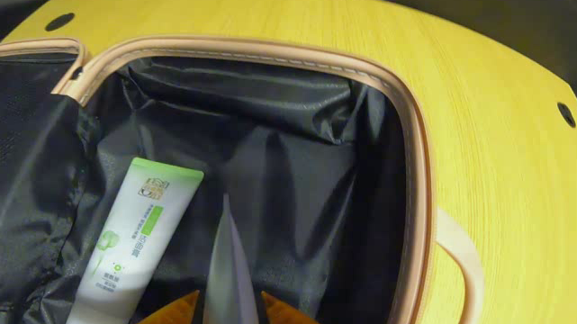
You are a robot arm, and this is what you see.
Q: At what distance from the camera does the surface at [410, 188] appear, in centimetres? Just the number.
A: 14.7
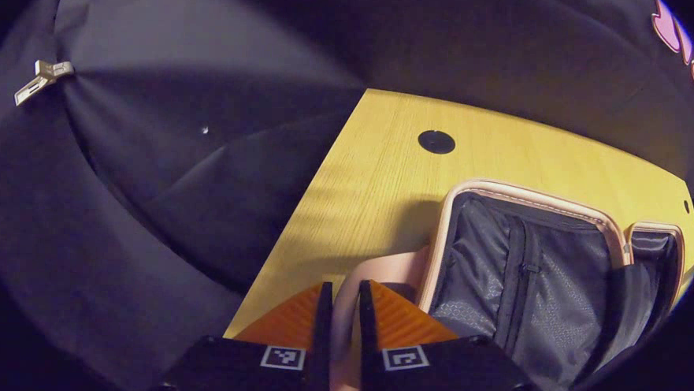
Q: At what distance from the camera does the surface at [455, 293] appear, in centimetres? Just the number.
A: 15.4
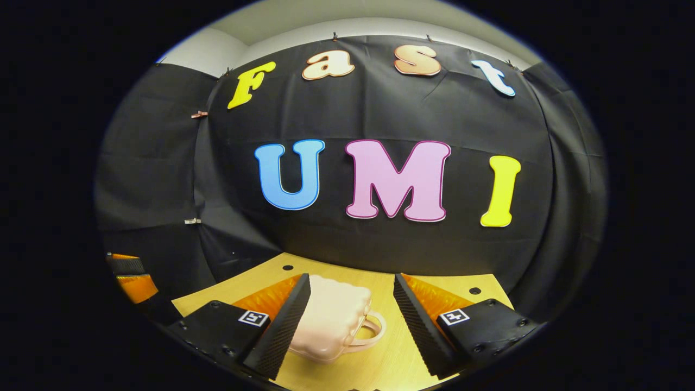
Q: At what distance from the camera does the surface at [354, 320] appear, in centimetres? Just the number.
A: 30.8
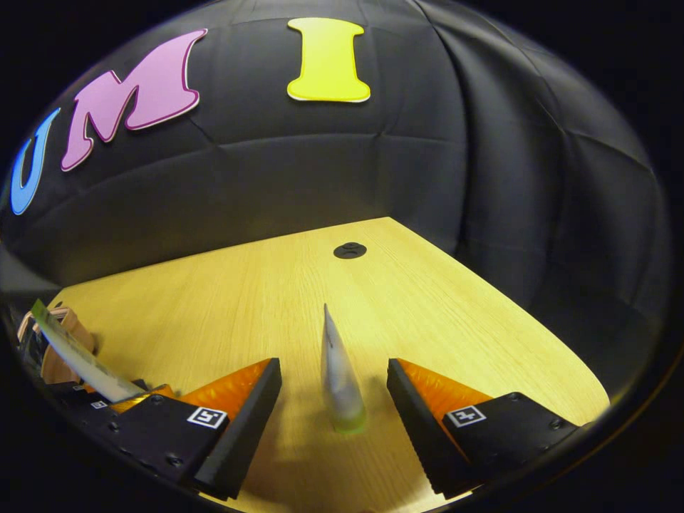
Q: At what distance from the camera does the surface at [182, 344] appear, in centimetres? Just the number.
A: 19.7
